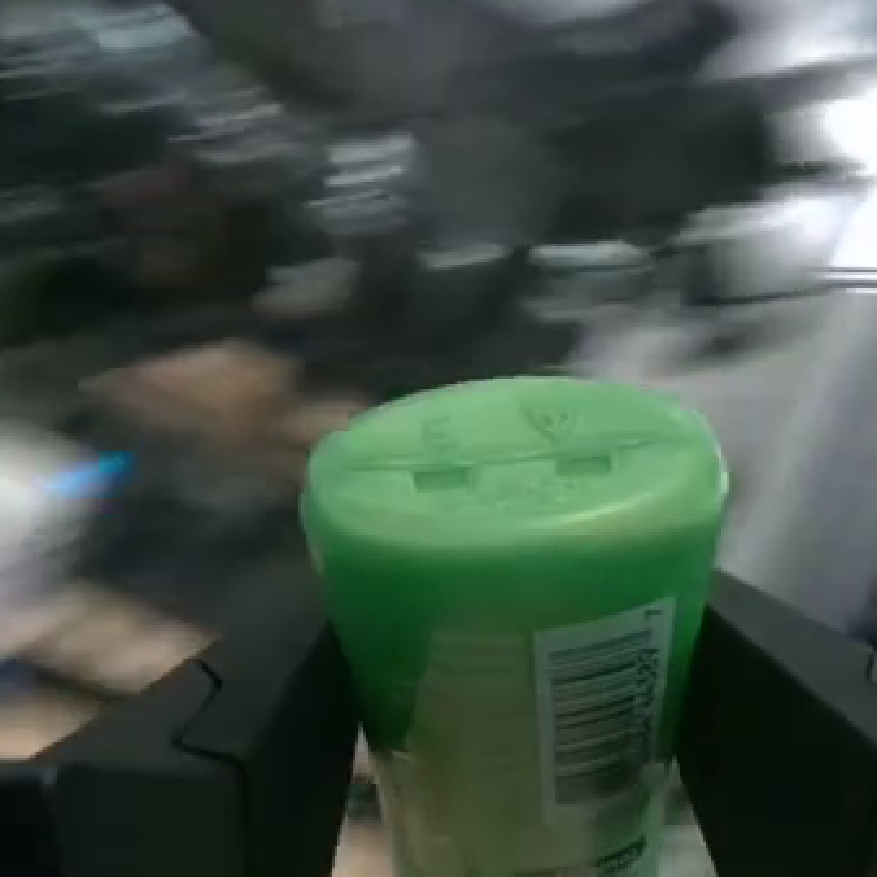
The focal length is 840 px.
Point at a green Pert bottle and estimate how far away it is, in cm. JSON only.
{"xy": [515, 496], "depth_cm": 7.5}
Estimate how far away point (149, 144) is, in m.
3.675
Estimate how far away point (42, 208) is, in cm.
366.1
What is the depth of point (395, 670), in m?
0.079
